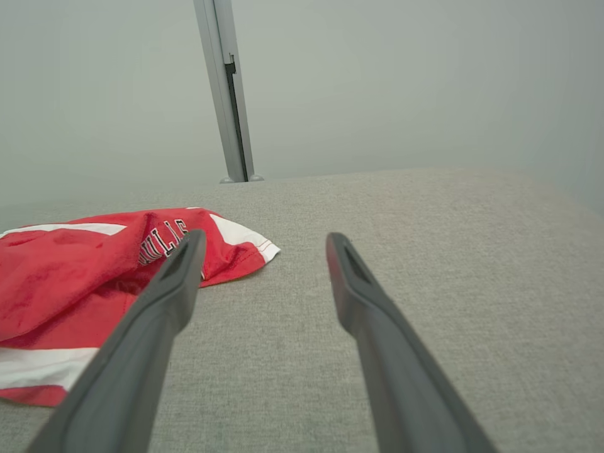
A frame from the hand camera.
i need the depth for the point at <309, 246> 28.2 cm
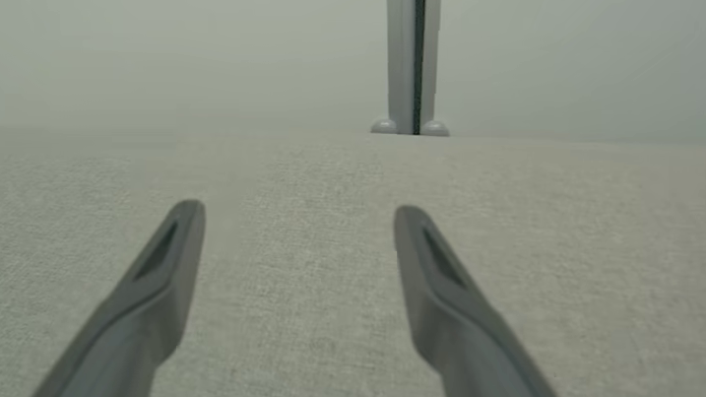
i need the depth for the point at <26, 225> 30.6 cm
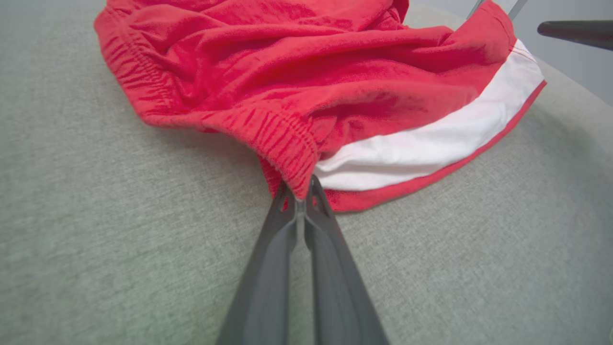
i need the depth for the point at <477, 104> 17.2 cm
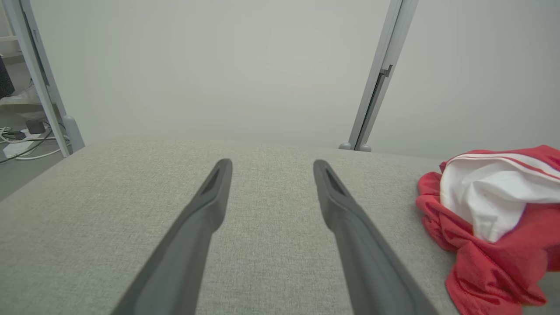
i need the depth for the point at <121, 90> 65.8 cm
